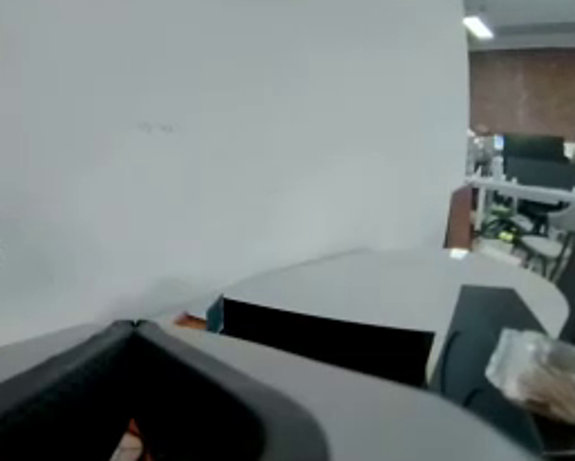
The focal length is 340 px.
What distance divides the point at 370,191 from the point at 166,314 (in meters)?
0.697

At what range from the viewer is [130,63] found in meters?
0.394

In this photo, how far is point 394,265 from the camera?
938 millimetres

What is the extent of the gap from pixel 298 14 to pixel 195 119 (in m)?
0.349

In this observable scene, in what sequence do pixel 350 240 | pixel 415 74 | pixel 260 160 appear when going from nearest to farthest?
1. pixel 260 160
2. pixel 350 240
3. pixel 415 74

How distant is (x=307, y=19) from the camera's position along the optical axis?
2.195ft

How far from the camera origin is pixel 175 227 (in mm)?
537

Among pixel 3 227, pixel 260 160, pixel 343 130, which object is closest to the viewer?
pixel 3 227

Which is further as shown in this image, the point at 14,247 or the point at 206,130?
the point at 206,130

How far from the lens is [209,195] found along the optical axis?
573mm

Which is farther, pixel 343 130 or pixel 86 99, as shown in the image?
pixel 343 130

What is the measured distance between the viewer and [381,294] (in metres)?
0.780

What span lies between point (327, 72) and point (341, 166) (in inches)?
9.22

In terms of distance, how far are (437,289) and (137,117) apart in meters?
0.727

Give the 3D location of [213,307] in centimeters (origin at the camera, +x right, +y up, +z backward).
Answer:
(-7.9, -8.9, -38.9)

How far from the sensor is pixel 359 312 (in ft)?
2.291

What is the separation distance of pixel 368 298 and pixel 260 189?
1.042ft

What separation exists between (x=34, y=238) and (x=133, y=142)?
196mm

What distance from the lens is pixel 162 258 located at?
0.532m

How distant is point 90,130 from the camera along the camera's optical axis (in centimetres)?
37.7

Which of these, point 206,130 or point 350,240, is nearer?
point 206,130

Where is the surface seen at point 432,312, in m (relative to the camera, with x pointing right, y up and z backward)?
(0.290, -0.161, -0.719)

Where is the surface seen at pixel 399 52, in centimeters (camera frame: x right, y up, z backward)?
(39.0, 53.3, -105.1)
